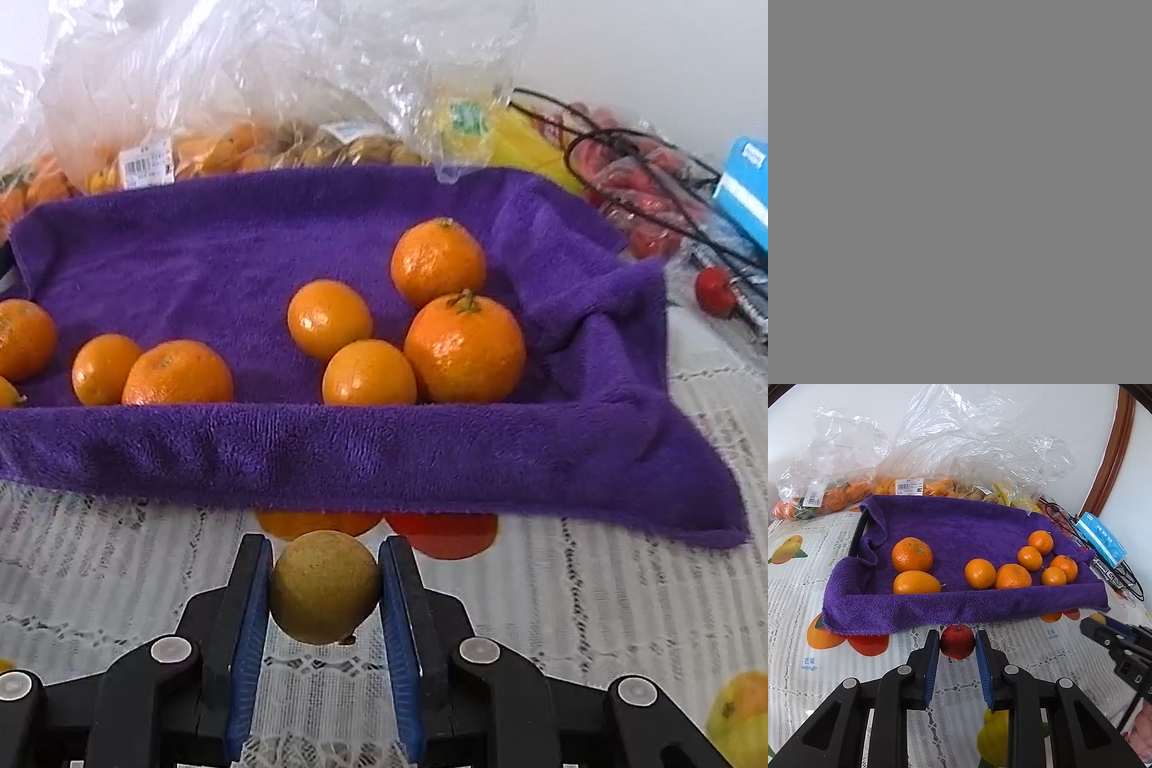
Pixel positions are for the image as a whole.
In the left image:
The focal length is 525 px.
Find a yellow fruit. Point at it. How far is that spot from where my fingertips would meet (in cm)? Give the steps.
Where the fingertips would meet: pixel (328, 561), depth: about 12.9 cm
Yellow fruit: pixel (324, 596), depth: about 10.3 cm
Forward = object depth - fingertip depth = 10.3 - 12.9 = -2.6 cm
Right of the fingertips: about -0.1 cm
Down from the fingertips: about 0.0 cm
Straight-line distance = sqrt(forward^2 + right^2 + down^2) = sqrt((-2.6)^2 + (-0.1)^2 + 0.0^2) = 2.6 cm
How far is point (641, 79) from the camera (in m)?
0.350
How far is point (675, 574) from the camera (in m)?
0.141
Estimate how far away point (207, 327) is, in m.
0.243
